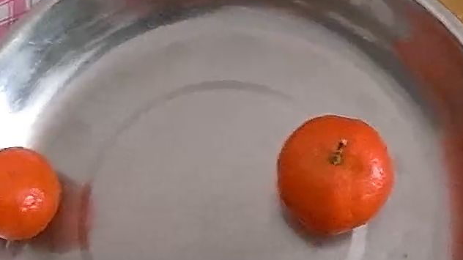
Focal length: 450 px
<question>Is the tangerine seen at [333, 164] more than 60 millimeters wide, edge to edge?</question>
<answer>no</answer>
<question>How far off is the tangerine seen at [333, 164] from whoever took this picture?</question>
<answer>roughly 0.140 meters</answer>
